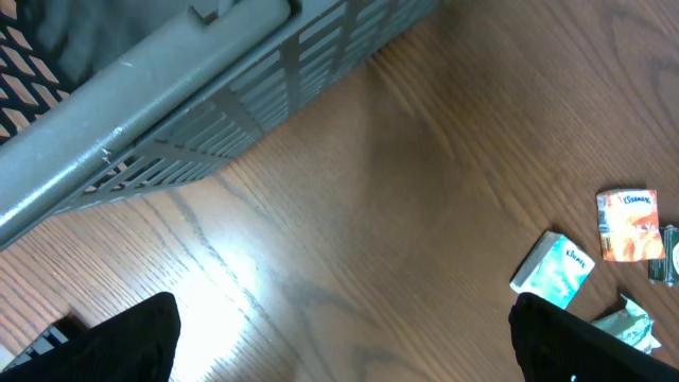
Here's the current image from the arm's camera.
Looking through the gripper camera, what's the vertical distance between the gripper's aim line and the packet @ (628, 324)? Reply in plain English.
You need 8.2 in down.
how far do I still have to push forward to be even with the packet @ (628, 324)
Reply in plain English.
7.4 in forward.
Distance between end-effector fingertips and the snack bag @ (628, 206)? Reply in plain English.
It measures 15.5 in.
Is the packet @ (628, 324) positioned to the left or right of the gripper in this frame? Reply in plain English.
For the packet @ (628, 324), it's right.
